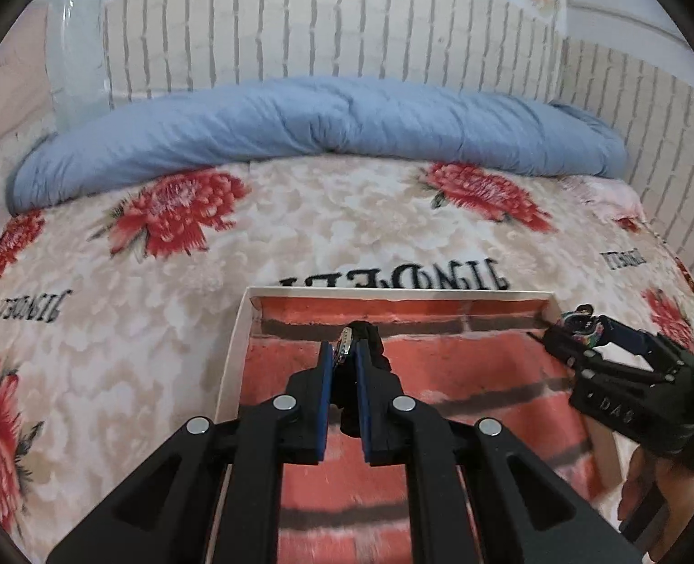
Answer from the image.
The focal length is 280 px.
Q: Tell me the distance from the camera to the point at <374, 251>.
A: The camera is 326 mm from the point at <374, 251>.
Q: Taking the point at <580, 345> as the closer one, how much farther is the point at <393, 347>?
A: About 112 mm further away.
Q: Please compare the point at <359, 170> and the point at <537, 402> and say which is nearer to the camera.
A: The point at <537, 402>, I think.
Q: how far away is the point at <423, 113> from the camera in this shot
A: 522 mm, roughly.
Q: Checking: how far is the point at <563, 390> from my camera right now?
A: About 206 mm from the camera.
